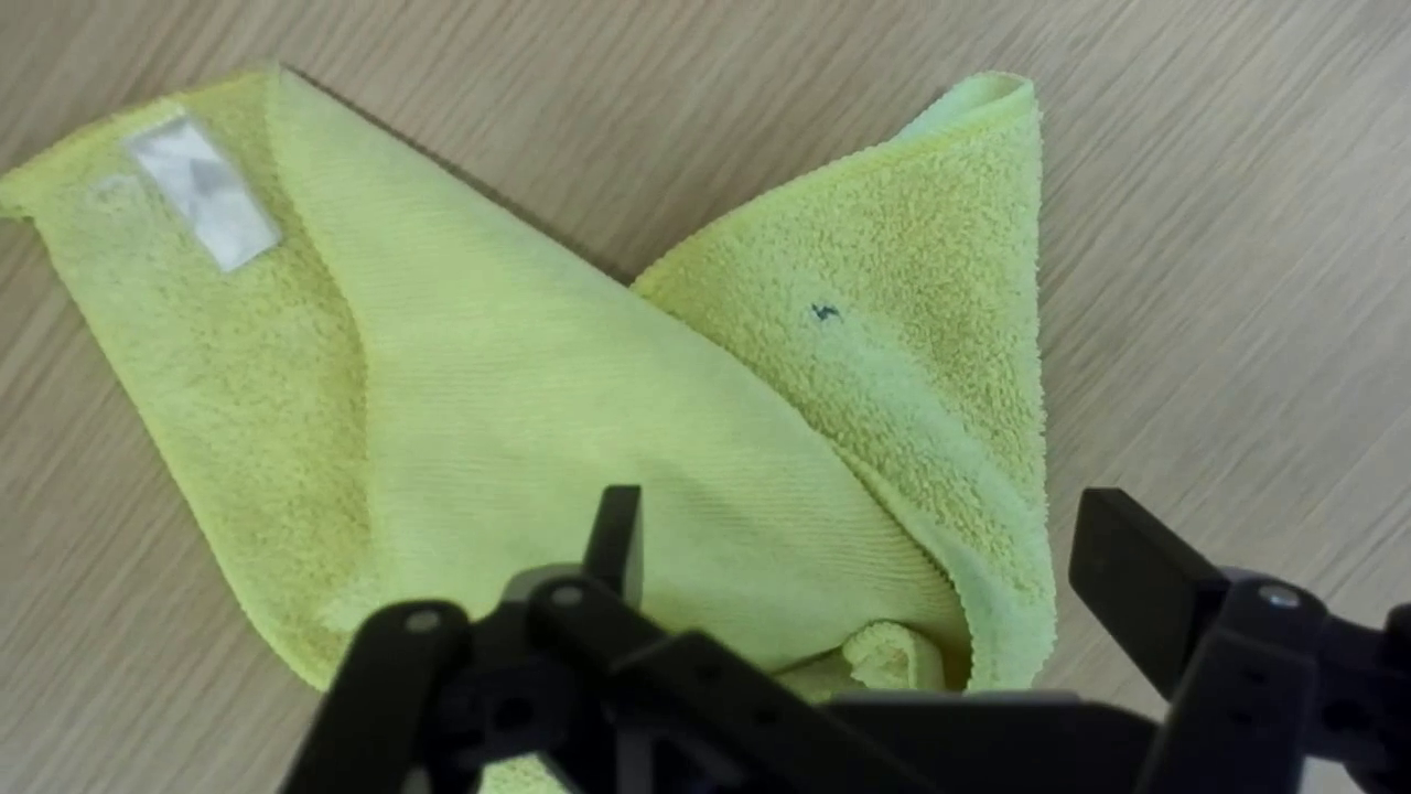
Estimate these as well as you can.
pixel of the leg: leg not visible
breadth of the white tag: 18mm
folded yellow microfiber towel position in the image: column 528, row 385
